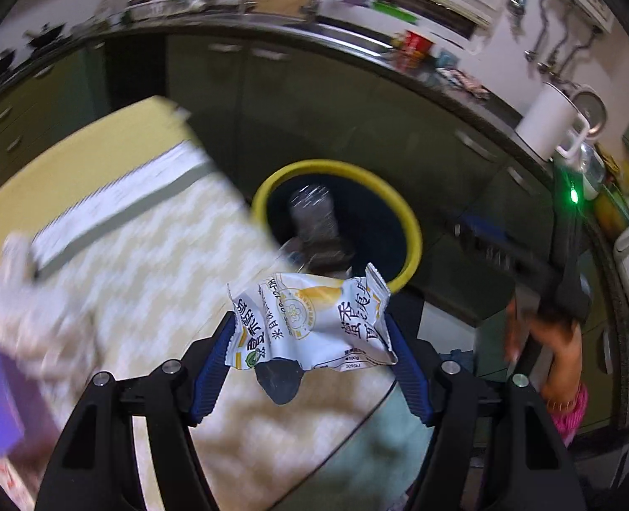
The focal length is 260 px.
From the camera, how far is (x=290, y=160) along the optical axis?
2.824ft

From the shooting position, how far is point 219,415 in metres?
0.147

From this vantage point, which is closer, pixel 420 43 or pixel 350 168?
pixel 350 168

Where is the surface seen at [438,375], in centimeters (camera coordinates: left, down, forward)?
(-4.1, 3.9, 7.1)

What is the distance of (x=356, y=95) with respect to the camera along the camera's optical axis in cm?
59.3

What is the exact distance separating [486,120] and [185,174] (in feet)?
2.236

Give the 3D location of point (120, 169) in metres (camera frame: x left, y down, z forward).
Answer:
(0.231, -0.102, 0.231)

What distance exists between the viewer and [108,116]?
0.248m

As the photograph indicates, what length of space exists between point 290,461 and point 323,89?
776 millimetres

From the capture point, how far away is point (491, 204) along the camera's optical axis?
63.9cm

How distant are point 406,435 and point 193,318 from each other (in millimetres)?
199

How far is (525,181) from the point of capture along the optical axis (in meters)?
0.523

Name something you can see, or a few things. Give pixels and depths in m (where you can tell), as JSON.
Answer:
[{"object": "purple box", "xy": [2, 401]}, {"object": "yellow-rimmed dark bin", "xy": [413, 236], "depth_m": 0.356}, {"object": "pink sleeve", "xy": [572, 417]}, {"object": "white patterned mat", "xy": [166, 279], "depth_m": 0.189}, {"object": "table", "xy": [102, 145], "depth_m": 0.232}]

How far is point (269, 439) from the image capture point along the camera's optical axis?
14.6 centimetres

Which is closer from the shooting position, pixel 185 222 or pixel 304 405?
pixel 304 405

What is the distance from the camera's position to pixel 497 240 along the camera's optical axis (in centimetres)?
15.9

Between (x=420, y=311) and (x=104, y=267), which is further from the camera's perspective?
(x=420, y=311)

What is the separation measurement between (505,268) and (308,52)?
699 mm
